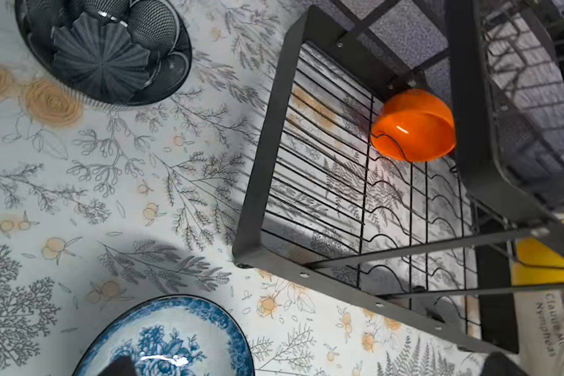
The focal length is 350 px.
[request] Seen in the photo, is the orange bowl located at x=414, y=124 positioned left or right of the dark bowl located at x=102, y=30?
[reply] right
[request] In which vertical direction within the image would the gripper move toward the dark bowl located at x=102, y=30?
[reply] up
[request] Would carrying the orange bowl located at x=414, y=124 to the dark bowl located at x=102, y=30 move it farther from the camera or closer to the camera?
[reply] closer
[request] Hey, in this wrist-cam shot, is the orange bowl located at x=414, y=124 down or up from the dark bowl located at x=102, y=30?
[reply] down
